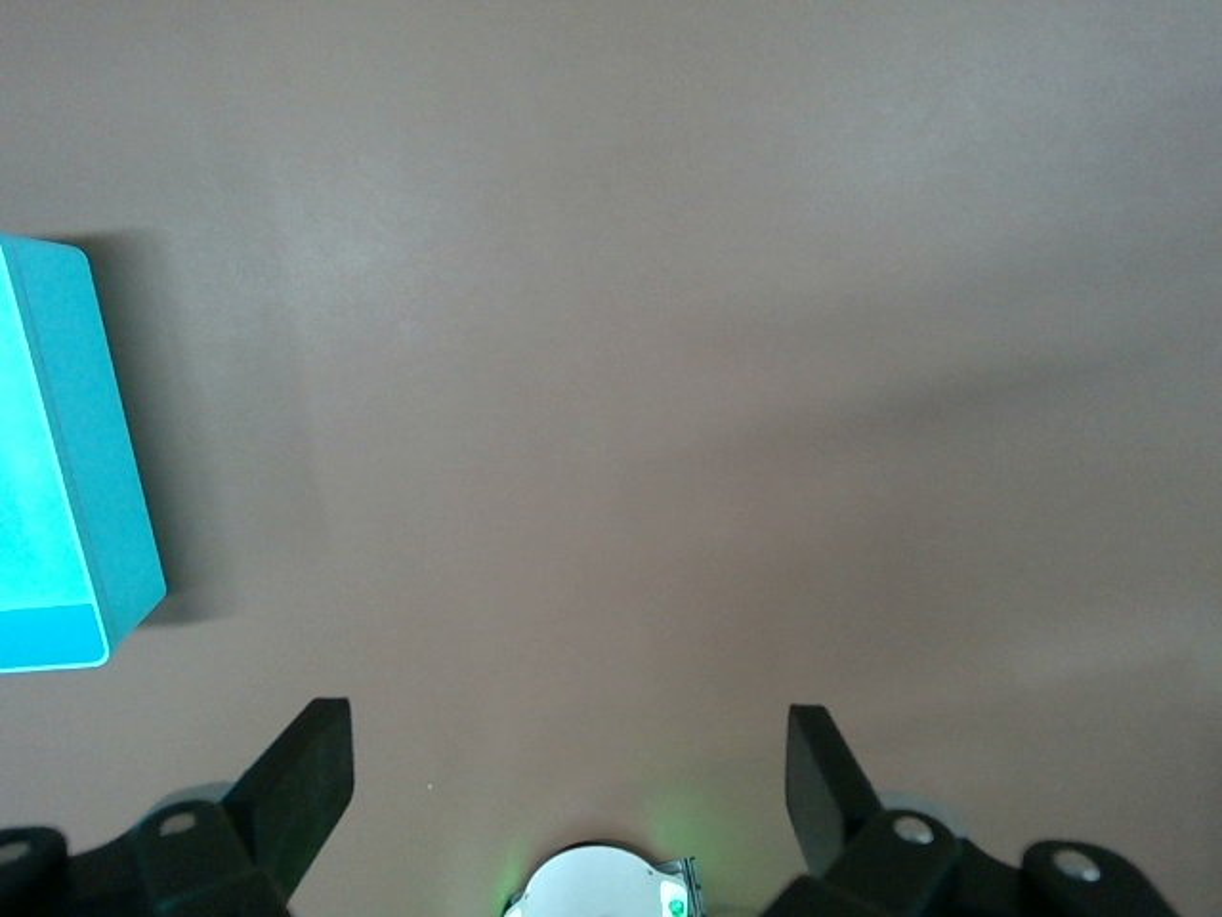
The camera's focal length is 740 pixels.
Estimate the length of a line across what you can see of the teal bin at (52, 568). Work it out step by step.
Actual size ~ 31.9 cm
Edge pixels: (83, 253), (83, 665)
Size in the image = 665 - 253 = 412 px
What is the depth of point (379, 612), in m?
0.665
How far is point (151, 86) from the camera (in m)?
0.552
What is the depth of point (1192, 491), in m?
0.667
